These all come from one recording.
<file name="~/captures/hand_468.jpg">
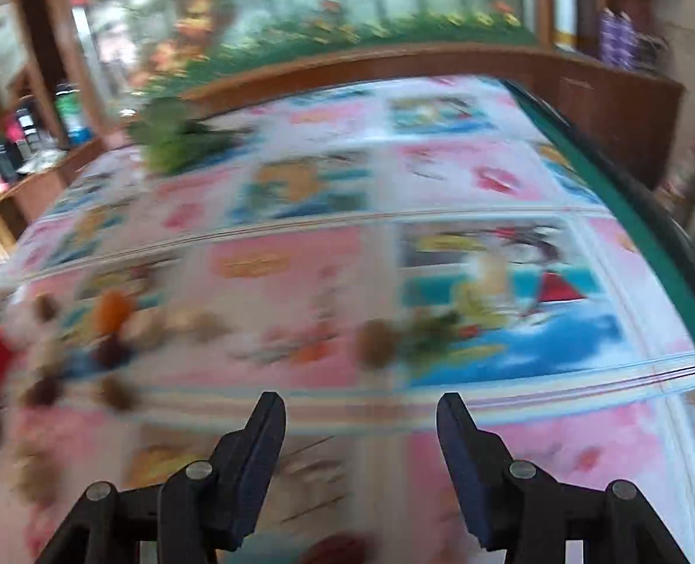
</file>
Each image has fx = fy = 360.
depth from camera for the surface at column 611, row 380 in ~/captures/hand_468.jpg 5 inches
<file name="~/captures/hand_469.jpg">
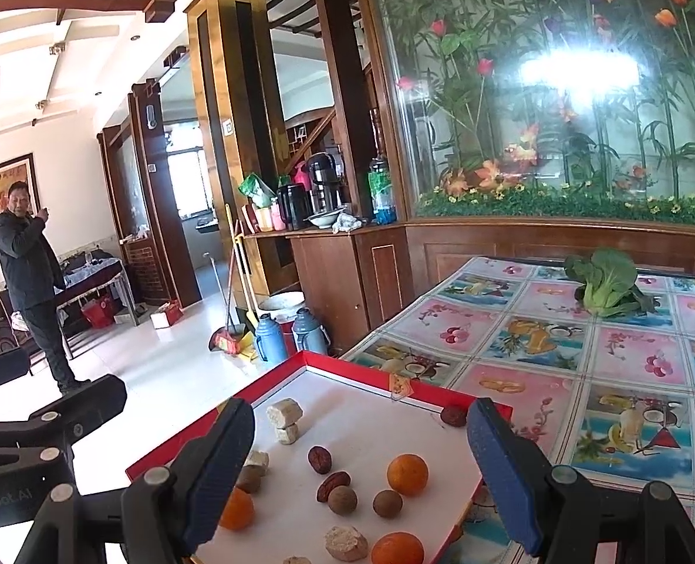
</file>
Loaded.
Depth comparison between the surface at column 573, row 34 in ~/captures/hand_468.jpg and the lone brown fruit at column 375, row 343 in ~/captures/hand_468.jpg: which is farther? the surface at column 573, row 34 in ~/captures/hand_468.jpg
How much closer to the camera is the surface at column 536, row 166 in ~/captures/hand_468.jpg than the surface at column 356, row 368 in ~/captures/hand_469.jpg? 4 inches
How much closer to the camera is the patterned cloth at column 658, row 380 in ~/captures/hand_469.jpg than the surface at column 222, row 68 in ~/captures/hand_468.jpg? 33 inches
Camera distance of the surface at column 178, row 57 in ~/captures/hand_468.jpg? 41 inches
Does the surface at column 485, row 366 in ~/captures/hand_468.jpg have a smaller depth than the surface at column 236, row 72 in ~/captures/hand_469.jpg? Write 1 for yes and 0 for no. 1
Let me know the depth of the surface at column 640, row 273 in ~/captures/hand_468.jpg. 7 inches
